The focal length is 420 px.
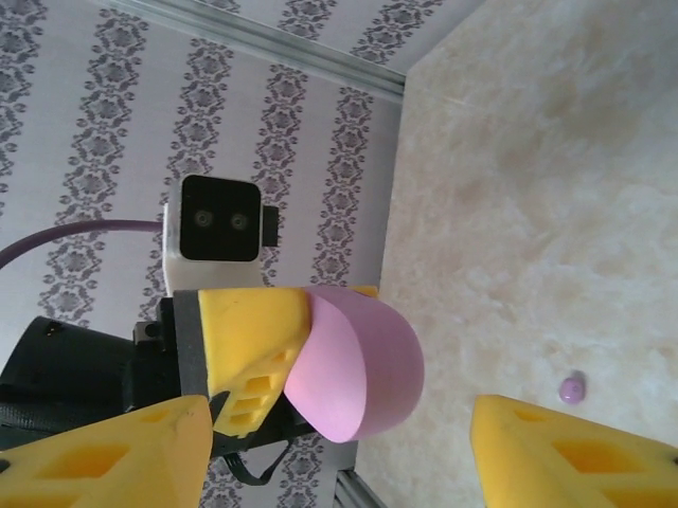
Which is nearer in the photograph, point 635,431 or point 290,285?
point 635,431

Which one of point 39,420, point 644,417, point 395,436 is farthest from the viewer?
point 395,436

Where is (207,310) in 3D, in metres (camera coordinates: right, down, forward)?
(-0.041, 0.016, 0.128)

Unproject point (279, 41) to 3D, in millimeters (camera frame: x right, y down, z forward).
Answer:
(-105, -380, 725)

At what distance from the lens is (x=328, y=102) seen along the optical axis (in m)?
0.777

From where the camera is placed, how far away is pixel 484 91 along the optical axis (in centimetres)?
52.8

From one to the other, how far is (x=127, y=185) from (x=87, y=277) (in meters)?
0.154

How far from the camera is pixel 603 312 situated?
1.087 feet

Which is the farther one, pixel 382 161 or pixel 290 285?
pixel 382 161

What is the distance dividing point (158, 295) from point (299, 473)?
391 mm

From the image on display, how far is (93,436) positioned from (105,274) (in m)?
0.648

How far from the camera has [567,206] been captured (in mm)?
381

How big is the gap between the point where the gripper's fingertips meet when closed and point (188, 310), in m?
0.082

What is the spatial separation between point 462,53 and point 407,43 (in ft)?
0.461

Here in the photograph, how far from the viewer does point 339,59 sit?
29.90 inches

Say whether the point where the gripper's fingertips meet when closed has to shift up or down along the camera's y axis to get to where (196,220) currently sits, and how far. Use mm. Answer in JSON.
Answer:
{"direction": "up", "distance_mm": 53}

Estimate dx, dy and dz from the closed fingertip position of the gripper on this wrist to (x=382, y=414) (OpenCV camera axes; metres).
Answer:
(0.011, 0.007, 0.019)

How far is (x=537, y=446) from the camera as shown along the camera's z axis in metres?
0.067

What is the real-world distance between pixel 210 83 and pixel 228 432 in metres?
0.682

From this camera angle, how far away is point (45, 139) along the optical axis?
24.14 inches

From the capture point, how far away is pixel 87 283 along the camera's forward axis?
627 millimetres

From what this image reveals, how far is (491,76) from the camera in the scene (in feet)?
1.709

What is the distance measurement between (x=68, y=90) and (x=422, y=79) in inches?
21.92

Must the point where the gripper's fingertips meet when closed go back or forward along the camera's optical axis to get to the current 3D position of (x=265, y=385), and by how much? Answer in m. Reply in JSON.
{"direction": "forward", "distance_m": 0.042}

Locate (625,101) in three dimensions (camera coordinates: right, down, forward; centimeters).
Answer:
(23.8, -13.1, 34.3)

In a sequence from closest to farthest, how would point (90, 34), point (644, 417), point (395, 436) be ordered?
point (644, 417), point (395, 436), point (90, 34)

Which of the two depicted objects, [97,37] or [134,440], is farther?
[97,37]
